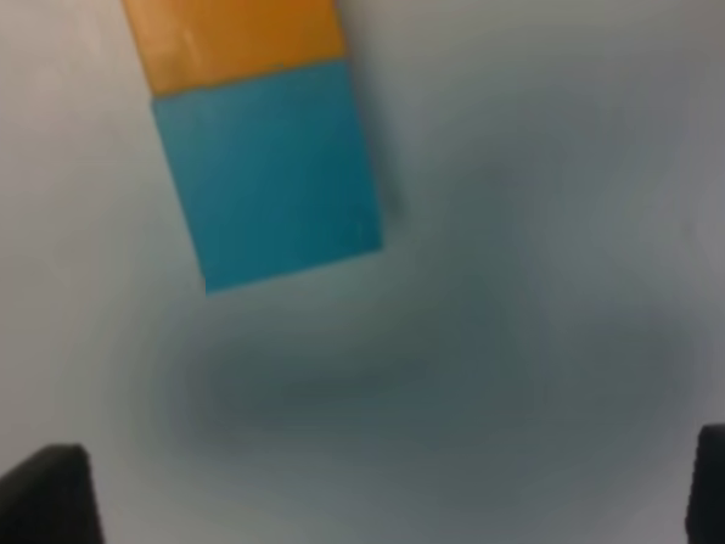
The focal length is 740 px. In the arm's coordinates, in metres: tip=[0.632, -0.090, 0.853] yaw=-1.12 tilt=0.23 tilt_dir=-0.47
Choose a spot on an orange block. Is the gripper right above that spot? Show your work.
Orange block: at (200, 37)
Going straight down, the gripper lands at: (306, 311)
Gap right in the picture ≈ -0.025 m
Gap up in the picture ≈ 0.069 m
Picture right, in the arm's axes = (cos(yaw), sin(yaw)) = (cos(-1.12), sin(-1.12)) = (0.436, -0.900)
Picture up, in the arm's axes = (-sin(yaw), cos(yaw)) = (0.900, 0.436)
Move = gap right × picture right + gap up × picture up = -0.025 × (0.436, -0.900) + 0.069 × (0.900, 0.436) = (0.051, 0.053) m
Goal = tip + move = (0.632, -0.090) + (0.051, 0.053) = (0.683, -0.037) m
Length of the move = √(0.051² + 0.053²) = 0.074 m
Lined up (within 0.02 m)? 0.074 ≥ 0.02, so no
